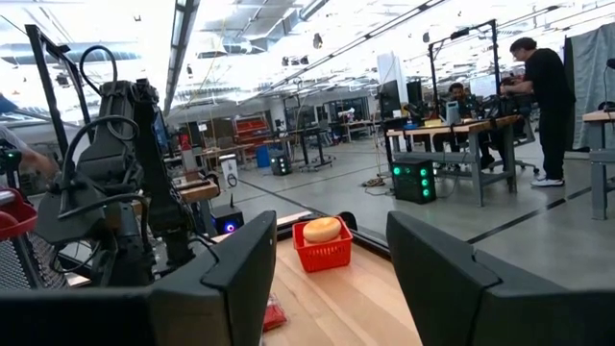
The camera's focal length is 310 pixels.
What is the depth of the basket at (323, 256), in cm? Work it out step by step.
Actual size ≈ 10.6 cm
Opposite edges: (296, 249), (352, 238)
Apparent size = √((352 − 296)² + (249 − 238)²) = 57 px
Distance = focal length × actual size ÷ apparent size = 310 × 10.6 ÷ 57 = 57.6 cm
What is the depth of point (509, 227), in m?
2.410
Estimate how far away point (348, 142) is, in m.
6.176
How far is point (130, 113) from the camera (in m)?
0.520
